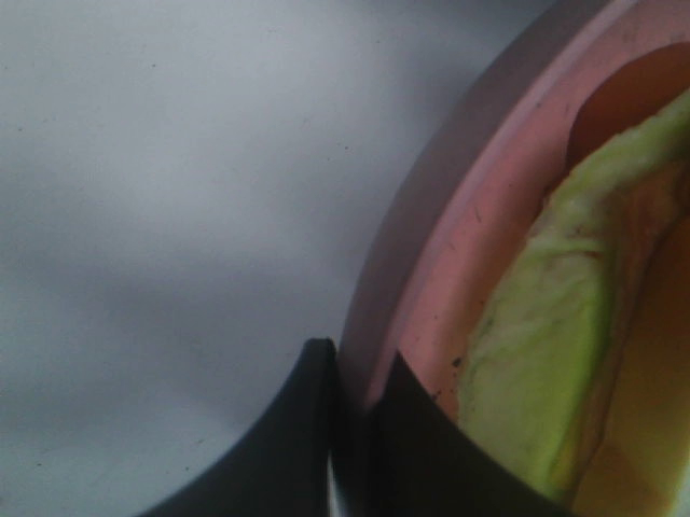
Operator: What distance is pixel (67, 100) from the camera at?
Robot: 18.9 centimetres.
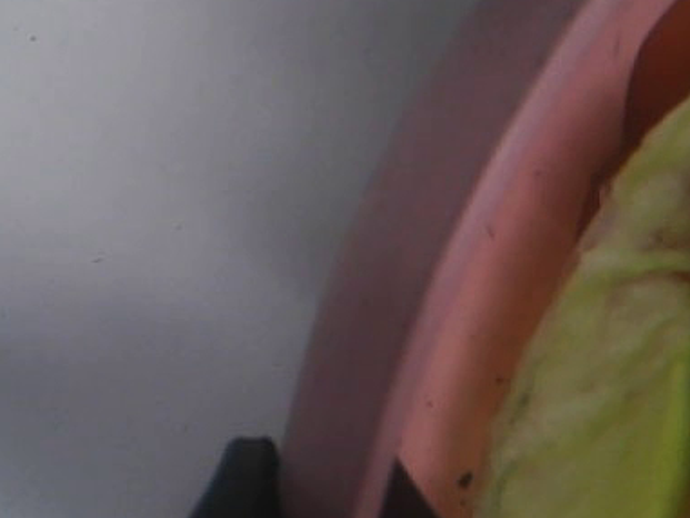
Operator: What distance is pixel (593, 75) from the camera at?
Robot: 11.9 centimetres.
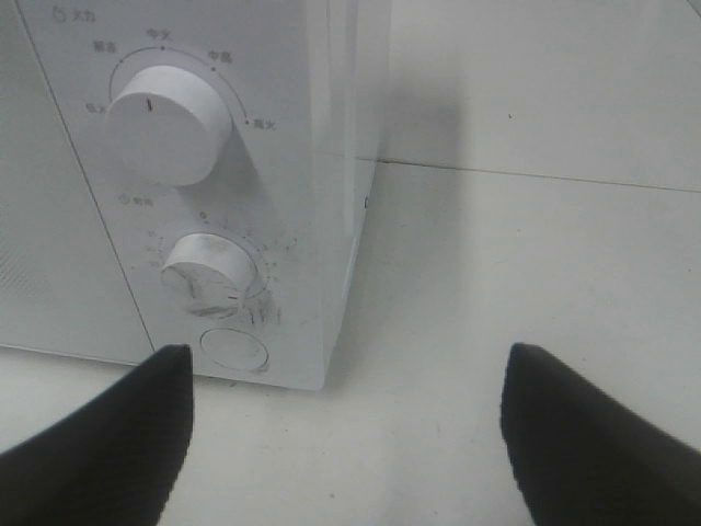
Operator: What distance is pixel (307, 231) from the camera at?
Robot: 22.0 centimetres.
